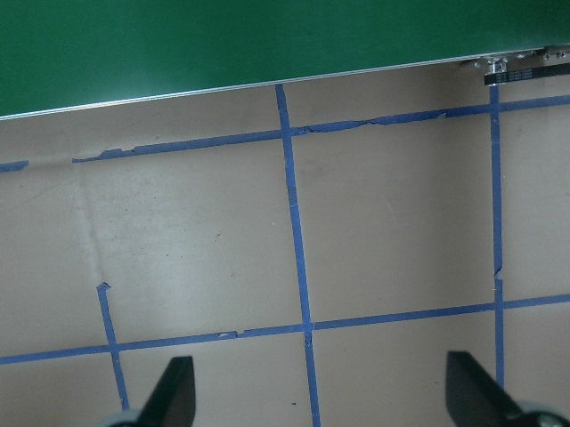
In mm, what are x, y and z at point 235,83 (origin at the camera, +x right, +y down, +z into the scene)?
(-50, -123, 389)

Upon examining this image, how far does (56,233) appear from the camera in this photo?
492 mm

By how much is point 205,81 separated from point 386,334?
0.366 metres

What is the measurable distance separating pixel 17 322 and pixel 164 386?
1.644 feet

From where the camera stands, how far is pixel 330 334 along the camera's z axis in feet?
1.699

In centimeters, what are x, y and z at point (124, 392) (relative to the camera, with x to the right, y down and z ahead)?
(-21.3, 23.3, 53.2)

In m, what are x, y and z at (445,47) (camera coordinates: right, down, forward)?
(0.148, -0.156, 0.387)

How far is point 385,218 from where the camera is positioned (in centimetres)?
49.1

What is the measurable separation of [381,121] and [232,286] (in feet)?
0.870

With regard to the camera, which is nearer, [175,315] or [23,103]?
[23,103]

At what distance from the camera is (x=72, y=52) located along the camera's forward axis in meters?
0.385

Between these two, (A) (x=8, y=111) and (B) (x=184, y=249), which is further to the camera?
(B) (x=184, y=249)

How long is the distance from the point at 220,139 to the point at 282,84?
0.094 metres

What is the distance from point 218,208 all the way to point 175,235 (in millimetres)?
61

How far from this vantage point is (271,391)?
53.2cm

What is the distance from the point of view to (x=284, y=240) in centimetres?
49.5

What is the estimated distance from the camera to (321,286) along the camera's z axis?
0.506 meters

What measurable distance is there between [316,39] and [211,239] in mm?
253

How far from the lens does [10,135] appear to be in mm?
471

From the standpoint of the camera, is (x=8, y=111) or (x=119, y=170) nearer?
(x=8, y=111)

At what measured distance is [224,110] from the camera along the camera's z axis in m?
0.467
